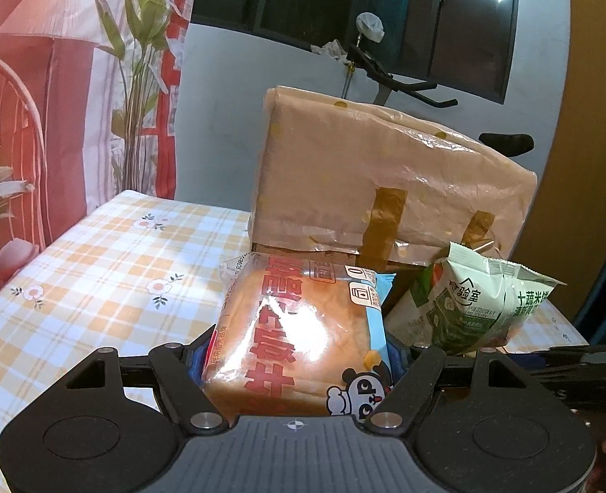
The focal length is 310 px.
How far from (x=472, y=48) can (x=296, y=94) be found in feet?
5.286

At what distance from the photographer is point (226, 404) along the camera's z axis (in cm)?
9.0

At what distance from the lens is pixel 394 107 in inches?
58.56

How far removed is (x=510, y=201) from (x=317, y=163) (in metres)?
0.208

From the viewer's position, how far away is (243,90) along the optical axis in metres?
1.173

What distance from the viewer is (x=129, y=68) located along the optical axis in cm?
47.5

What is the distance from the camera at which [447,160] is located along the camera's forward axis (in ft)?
0.779

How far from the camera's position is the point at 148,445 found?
45mm

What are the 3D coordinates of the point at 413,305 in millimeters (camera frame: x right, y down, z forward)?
(106, 56, 276)

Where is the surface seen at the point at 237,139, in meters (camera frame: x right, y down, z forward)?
(-0.284, -0.468, 1.258)

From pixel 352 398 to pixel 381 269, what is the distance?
0.197 metres

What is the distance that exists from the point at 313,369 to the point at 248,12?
1580mm

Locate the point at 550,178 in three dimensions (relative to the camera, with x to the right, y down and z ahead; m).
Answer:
(0.718, -0.204, 0.653)

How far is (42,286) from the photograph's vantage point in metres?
0.262

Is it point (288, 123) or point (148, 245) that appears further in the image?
point (148, 245)

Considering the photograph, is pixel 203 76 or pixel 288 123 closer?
pixel 288 123

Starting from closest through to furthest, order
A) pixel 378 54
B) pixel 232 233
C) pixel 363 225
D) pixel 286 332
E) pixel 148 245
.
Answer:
1. pixel 286 332
2. pixel 363 225
3. pixel 148 245
4. pixel 232 233
5. pixel 378 54

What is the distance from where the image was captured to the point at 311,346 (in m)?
0.108

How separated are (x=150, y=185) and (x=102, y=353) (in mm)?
731

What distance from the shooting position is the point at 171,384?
70 mm

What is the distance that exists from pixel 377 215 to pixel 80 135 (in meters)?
0.499

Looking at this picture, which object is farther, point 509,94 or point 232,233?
point 509,94

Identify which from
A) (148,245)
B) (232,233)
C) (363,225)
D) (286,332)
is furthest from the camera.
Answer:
(232,233)
